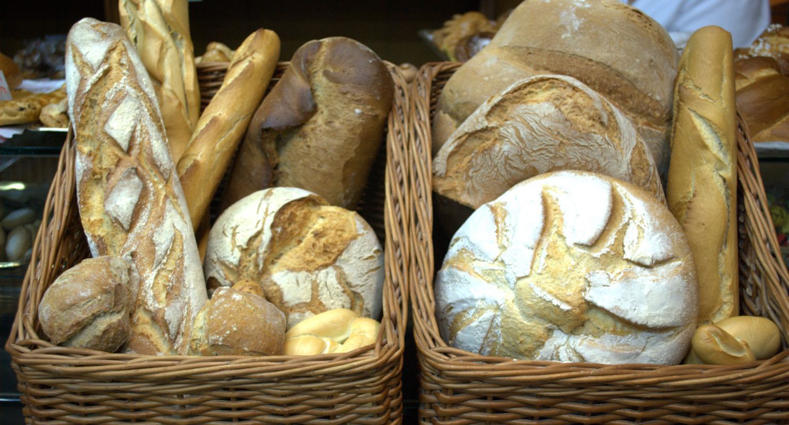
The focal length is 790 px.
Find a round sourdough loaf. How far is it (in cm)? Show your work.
Position in the image: (570, 275)
Edges: (438, 273), (694, 278)
Apparent size = √((694 − 438)² + (278 − 273)²) = 256 px
Real size ≈ 25.7 cm
Distance = focal length × real size / apparent size = 790 × 25.7 / 256 = 79.3 cm
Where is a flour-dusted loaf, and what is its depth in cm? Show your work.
Position in the image: (132, 184)
Edges: (86, 18), (177, 351)
Apparent size = √((177 − 86)² + (351 − 18)²) = 345 px
Real size ≈ 38.2 cm
Distance = focal length × real size / apparent size = 790 × 38.2 / 345 = 87.5 cm
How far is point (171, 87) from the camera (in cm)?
100.9
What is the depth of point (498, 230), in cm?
83.0
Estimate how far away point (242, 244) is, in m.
0.905
